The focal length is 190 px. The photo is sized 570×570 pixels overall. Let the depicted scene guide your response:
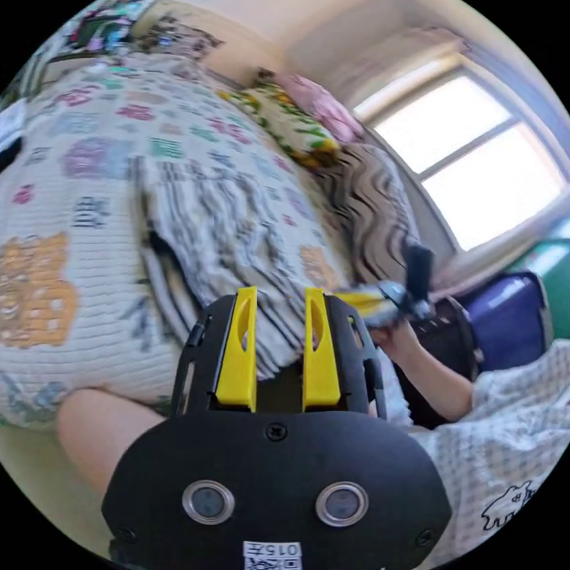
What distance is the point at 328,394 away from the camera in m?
0.062

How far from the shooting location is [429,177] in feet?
3.913

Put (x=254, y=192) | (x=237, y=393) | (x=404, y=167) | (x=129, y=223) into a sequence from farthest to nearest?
(x=404, y=167), (x=254, y=192), (x=129, y=223), (x=237, y=393)

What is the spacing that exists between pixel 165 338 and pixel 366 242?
906mm

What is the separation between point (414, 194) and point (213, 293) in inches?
62.26

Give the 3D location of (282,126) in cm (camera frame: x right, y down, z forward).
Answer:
(-1.0, -109.9, 103.2)

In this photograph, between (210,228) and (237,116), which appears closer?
(210,228)

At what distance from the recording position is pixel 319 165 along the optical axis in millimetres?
1239

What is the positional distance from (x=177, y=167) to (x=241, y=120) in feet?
2.723

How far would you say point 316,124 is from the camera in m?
1.050

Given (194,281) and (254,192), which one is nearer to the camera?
(194,281)

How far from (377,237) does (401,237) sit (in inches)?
4.82

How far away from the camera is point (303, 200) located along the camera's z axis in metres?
0.857

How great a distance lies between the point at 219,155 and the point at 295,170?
631 millimetres

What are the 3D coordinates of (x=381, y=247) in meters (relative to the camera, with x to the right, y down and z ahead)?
(0.463, -0.177, 0.829)

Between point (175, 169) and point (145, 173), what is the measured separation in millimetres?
87

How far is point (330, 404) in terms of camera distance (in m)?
0.061

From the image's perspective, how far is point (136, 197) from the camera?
0.915ft

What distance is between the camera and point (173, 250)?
0.308 metres

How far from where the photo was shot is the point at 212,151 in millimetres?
516

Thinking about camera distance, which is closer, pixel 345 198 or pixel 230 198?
pixel 230 198

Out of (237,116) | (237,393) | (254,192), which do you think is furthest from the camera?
(237,116)

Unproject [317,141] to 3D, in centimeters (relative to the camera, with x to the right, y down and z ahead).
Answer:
(22.0, -96.0, 104.0)
